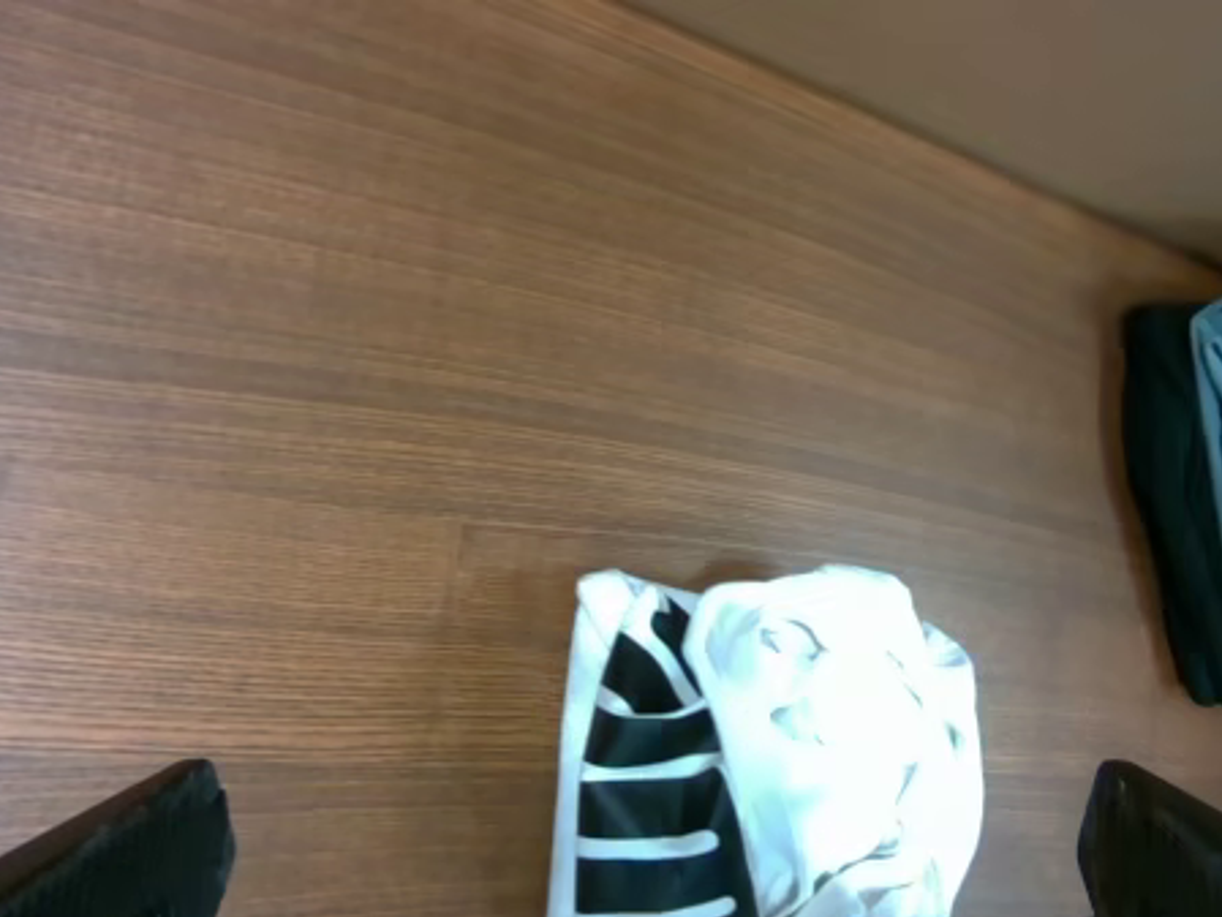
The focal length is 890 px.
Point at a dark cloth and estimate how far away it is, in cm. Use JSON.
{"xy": [1209, 616], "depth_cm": 57.6}
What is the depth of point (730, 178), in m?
0.477
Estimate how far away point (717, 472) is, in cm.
44.7
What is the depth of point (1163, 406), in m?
0.587
